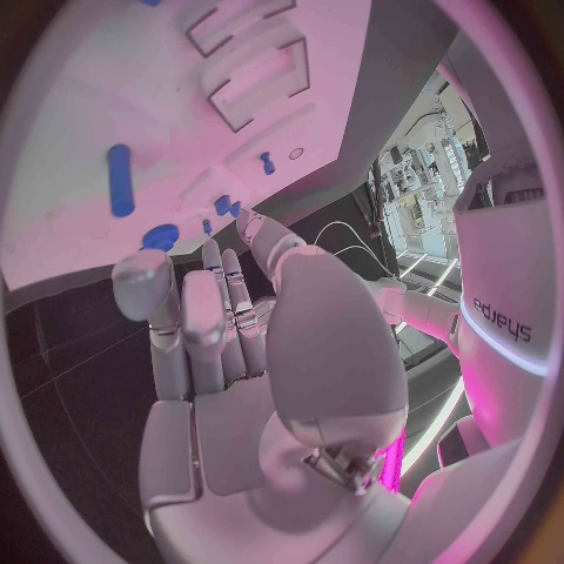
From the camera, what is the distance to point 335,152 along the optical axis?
233mm

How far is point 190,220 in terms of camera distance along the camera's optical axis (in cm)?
22.7

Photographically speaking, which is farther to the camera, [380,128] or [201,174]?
[380,128]

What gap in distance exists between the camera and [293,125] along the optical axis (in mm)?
138

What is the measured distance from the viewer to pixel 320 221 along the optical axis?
67.2cm

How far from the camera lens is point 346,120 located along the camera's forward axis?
6.21 inches

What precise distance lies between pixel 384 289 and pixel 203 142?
19.49 inches

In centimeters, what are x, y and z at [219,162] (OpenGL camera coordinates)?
(-6.2, 10.3, -14.7)

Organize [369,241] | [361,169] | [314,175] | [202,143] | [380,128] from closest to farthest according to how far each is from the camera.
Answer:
[202,143]
[380,128]
[314,175]
[361,169]
[369,241]

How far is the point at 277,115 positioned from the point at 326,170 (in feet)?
0.71

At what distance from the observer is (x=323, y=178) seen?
33.3 cm

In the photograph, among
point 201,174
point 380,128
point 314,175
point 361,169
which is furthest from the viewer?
point 361,169

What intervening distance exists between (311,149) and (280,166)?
2.06 inches

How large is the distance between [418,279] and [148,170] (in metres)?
4.84

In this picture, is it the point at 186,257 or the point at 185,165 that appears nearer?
the point at 185,165

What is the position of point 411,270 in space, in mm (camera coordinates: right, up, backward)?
(3669, 223, -3369)

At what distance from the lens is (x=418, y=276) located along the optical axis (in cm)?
313.1

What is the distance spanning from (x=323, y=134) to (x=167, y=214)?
22.9 cm

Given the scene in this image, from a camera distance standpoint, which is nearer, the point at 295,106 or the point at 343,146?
the point at 295,106

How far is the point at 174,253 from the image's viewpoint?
1.023ft

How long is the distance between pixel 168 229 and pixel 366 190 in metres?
0.81

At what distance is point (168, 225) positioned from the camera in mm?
199

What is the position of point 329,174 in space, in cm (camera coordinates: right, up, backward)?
(12.3, 19.8, -32.4)
